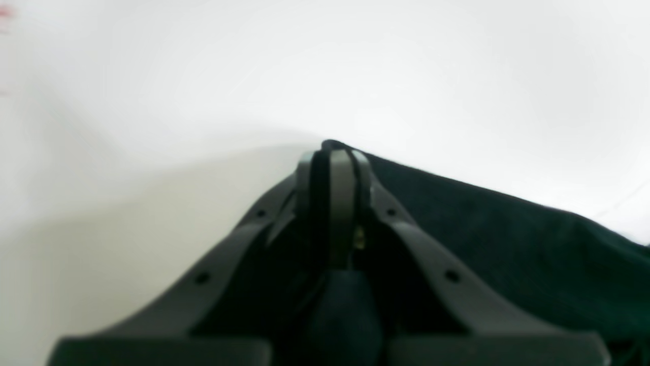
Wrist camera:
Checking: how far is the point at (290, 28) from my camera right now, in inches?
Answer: About 5.9 inches.
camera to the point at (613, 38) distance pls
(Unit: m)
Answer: About 0.164 meters.
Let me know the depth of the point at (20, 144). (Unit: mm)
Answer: About 132 millimeters.
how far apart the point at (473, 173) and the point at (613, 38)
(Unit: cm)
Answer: About 12.7 centimeters.
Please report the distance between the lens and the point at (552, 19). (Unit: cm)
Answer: About 16.4 centimeters.
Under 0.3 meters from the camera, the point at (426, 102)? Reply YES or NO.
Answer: YES.
